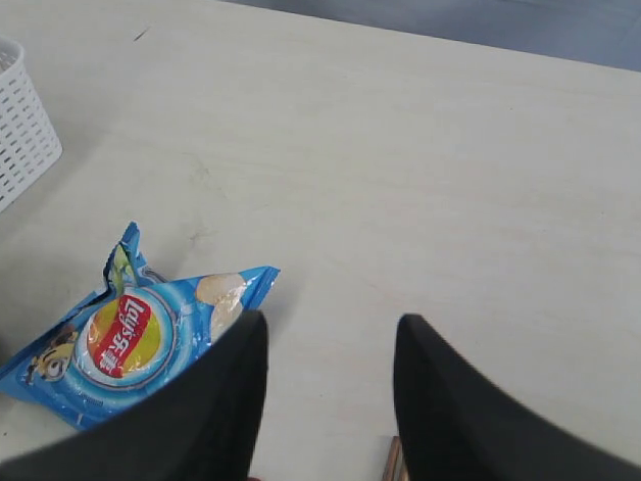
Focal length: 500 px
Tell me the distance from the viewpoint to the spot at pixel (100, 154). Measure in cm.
Its depth is about 39.0 cm.

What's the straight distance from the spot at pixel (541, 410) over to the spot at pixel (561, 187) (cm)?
My estimate is 15.9 cm.

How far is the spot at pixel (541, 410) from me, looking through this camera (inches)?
Its depth is about 11.2 in.

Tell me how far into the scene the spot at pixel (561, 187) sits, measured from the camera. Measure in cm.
36.0 cm from the camera.

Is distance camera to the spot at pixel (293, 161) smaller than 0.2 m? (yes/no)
No.

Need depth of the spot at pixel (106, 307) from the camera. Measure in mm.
Around 263 mm.

